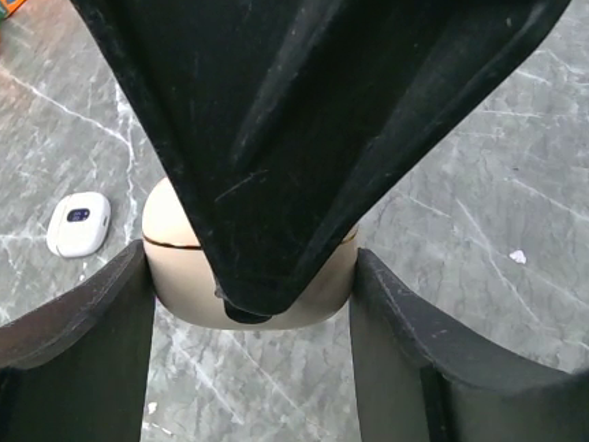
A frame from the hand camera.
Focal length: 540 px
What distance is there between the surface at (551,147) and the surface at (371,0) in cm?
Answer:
around 34.3 cm
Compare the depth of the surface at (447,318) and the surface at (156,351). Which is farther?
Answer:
the surface at (156,351)
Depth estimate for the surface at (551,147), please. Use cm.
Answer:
around 36.9 cm
